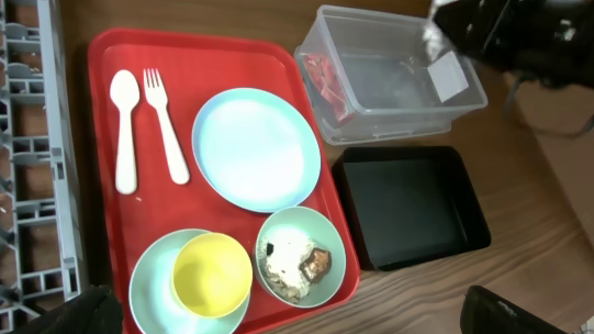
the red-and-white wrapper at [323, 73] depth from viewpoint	54 cm.
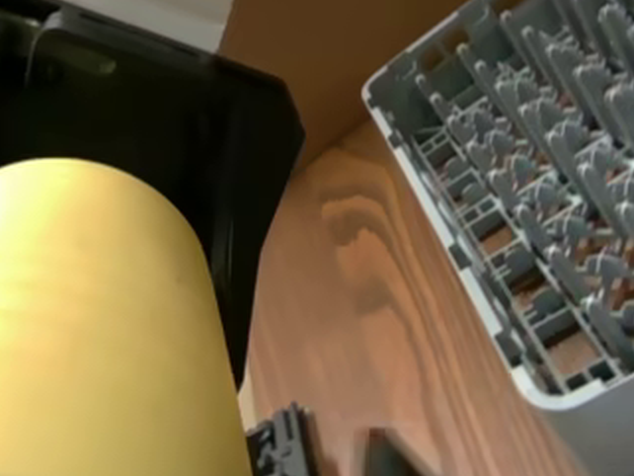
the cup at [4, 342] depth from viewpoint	6 cm.
